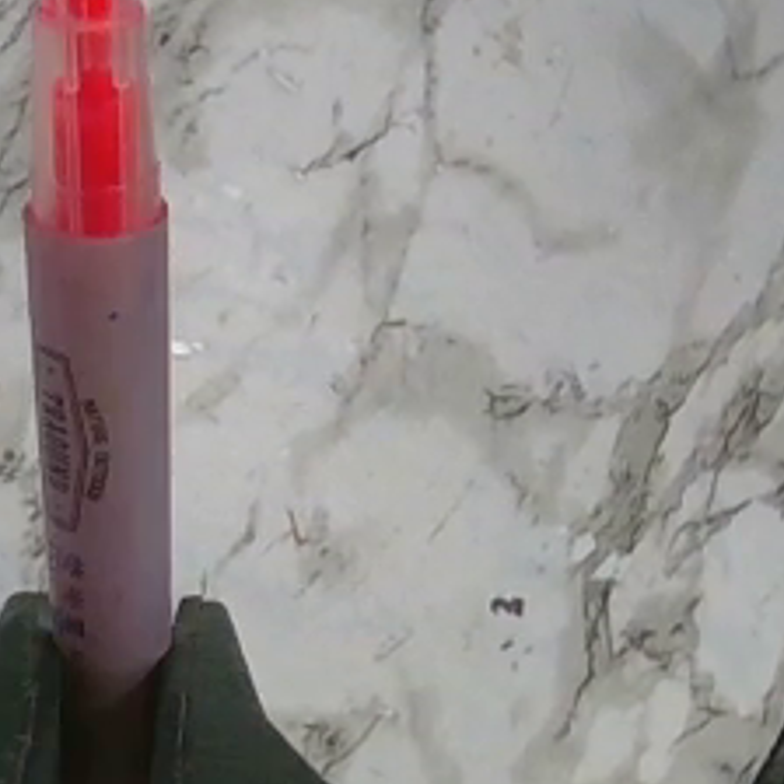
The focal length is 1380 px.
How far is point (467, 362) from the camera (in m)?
0.316
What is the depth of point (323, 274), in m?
0.299
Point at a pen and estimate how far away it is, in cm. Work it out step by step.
Pixel: (92, 194)
Opposite edges: (36, 376), (165, 372)
Size in the image = sqrt((165 - 36)^2 + (376 - 372)^2) = 129 px
Real size ≈ 1.0 cm
Distance from the camera = focal length * real size / size in the image = 1380 * 1.0 / 129 = 10.7 cm
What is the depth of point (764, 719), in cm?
35.7
